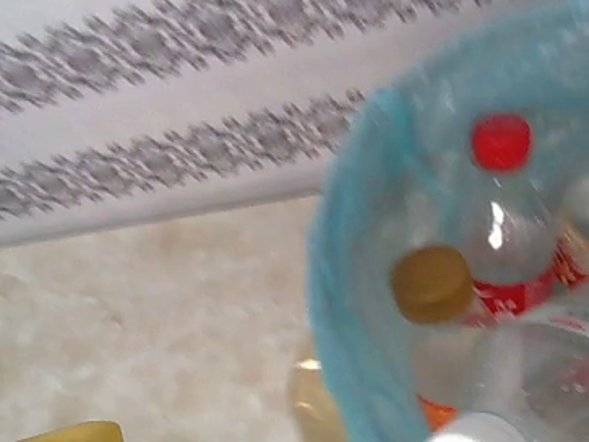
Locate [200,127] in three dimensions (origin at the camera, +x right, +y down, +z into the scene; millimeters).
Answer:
(-87, -87, 607)

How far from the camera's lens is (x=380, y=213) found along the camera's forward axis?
29.6 centimetres

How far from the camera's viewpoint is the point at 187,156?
0.638 m

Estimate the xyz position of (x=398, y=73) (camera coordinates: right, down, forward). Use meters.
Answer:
(0.090, -0.127, 0.546)

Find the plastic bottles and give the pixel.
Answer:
[550, 368]

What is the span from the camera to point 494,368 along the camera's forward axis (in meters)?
0.223

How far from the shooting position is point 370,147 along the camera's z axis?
282 millimetres

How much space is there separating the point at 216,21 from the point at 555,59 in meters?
0.293

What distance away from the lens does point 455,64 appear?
304 millimetres

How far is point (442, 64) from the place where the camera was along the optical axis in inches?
11.97

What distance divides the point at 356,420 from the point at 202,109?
41.6cm

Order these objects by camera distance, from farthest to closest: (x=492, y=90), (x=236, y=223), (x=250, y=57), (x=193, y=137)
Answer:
(x=236, y=223) > (x=193, y=137) > (x=250, y=57) > (x=492, y=90)

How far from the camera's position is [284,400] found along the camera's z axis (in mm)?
536

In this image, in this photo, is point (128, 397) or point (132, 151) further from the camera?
point (132, 151)

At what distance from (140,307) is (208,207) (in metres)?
0.130

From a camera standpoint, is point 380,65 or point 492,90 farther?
point 380,65

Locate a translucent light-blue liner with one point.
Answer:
(352, 241)

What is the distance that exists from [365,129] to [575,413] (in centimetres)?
14.6

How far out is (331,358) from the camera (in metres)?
0.240
